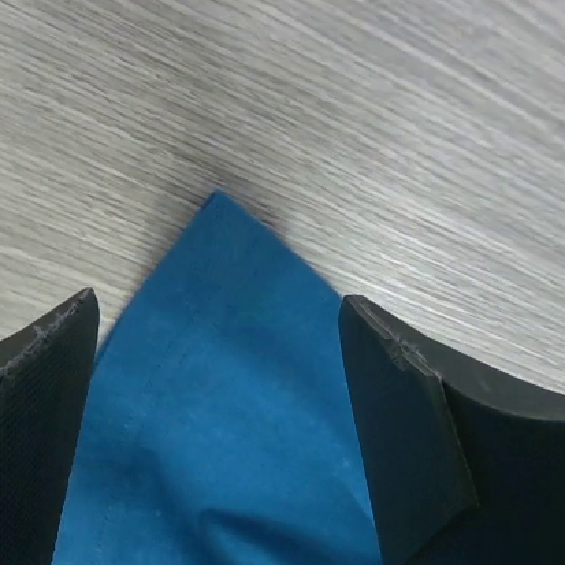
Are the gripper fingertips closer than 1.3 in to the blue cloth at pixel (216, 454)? No
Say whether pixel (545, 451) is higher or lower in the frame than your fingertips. Lower
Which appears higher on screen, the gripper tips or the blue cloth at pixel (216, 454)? The gripper tips
